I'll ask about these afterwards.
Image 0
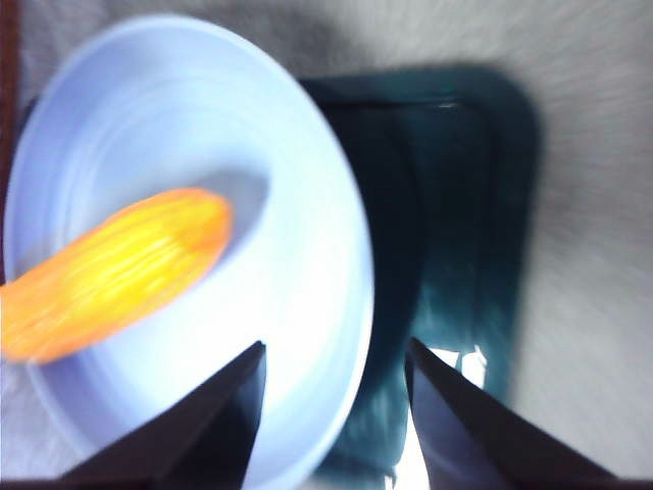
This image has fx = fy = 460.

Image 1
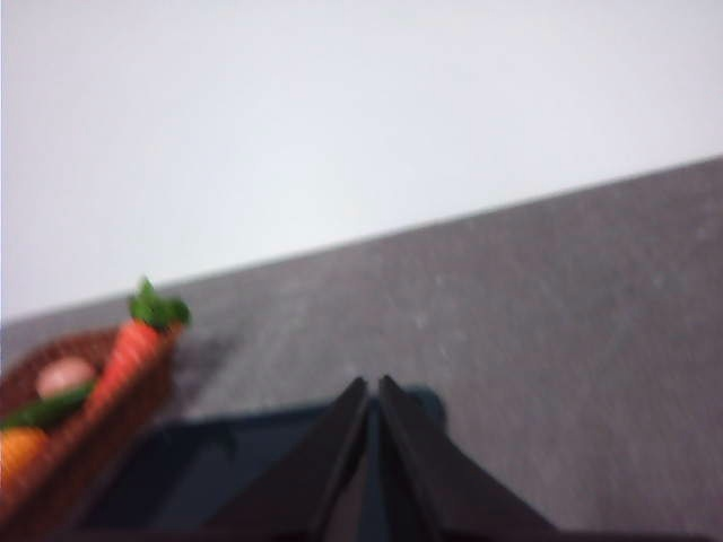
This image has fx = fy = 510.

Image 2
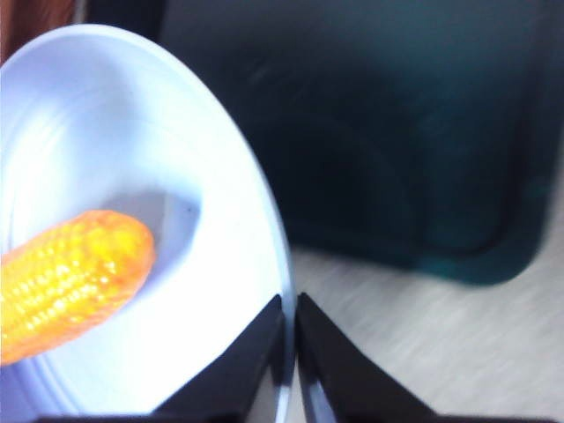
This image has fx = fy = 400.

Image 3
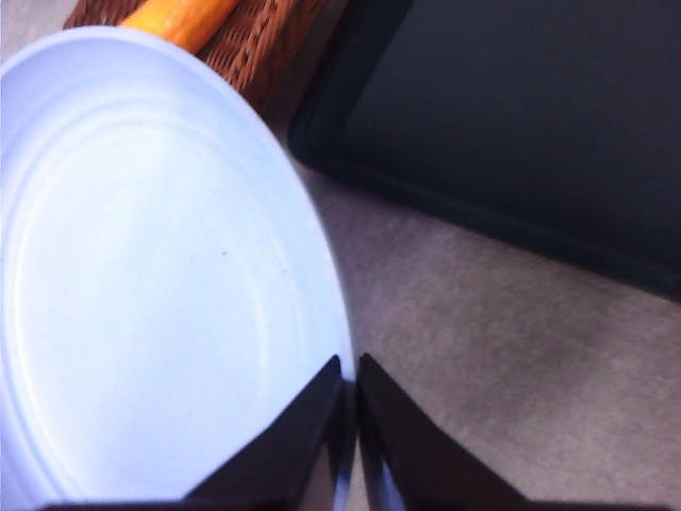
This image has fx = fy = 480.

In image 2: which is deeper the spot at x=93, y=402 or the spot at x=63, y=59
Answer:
The farther one is the spot at x=93, y=402.
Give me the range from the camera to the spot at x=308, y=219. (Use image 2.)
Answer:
7.5 inches or so.
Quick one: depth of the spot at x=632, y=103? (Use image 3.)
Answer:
Approximately 9.7 inches.
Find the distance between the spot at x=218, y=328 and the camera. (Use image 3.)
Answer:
5.7 inches, roughly.
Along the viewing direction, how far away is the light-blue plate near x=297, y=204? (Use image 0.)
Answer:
About 7.2 inches from the camera.
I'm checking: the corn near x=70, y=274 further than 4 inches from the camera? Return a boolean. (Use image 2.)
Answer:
true
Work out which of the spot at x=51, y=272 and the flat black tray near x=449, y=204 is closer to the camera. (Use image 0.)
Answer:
That would be the flat black tray near x=449, y=204.
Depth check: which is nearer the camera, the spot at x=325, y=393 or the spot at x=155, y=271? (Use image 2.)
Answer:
Looks like the spot at x=325, y=393.
